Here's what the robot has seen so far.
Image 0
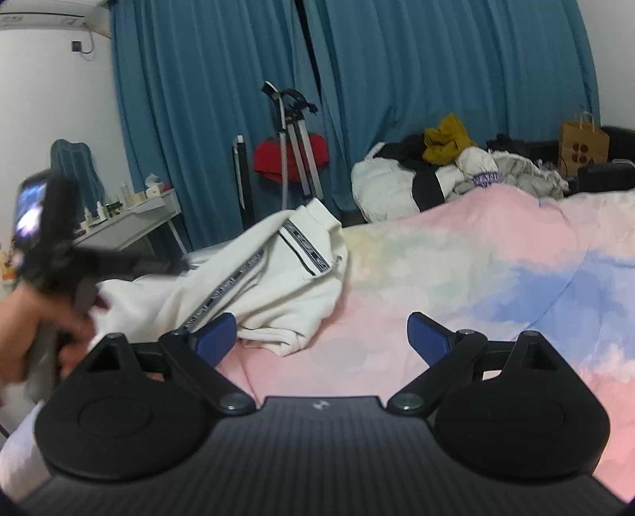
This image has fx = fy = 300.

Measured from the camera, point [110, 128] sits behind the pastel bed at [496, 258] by 1244 mm.
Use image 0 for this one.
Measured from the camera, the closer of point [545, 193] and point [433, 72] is point [545, 193].
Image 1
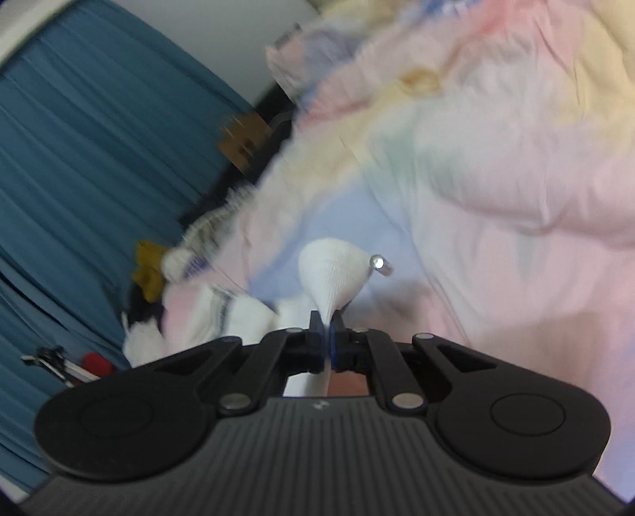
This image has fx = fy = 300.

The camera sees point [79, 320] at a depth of 1113 mm.
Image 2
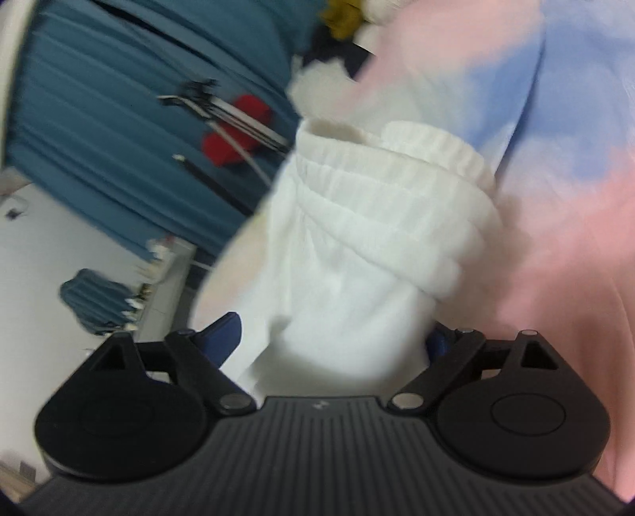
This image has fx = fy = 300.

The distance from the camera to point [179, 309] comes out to 1951 mm.
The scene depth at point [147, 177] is 1599 mm.
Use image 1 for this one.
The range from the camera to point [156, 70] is 1273 mm.
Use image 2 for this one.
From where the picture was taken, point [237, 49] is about 1142 mm away.
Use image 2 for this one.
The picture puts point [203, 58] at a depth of 1187 mm.
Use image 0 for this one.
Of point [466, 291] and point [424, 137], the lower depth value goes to point [466, 291].
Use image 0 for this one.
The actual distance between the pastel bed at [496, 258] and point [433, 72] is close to 1302 mm.
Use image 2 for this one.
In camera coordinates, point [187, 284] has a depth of 2120 mm.
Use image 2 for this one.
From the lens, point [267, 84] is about 1288 mm away.
